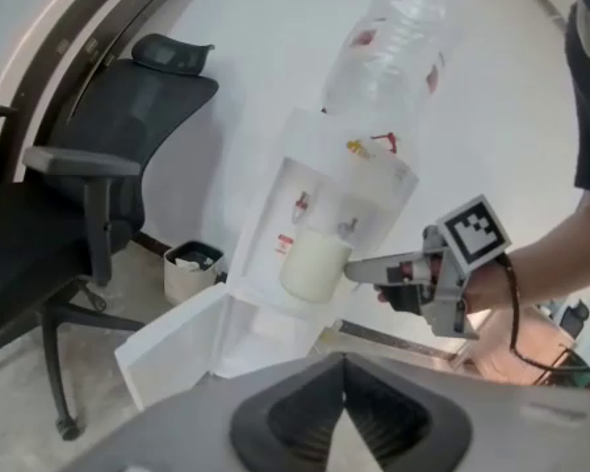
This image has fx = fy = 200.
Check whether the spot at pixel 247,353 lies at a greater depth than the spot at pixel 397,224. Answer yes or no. no
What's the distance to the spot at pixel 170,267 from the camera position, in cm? around 68.1 cm
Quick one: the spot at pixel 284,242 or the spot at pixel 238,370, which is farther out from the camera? the spot at pixel 238,370
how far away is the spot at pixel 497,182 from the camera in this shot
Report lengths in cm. around 64.6 cm
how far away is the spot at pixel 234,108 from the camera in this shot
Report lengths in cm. around 71.8 cm
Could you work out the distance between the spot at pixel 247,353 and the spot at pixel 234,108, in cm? around 89.5 cm
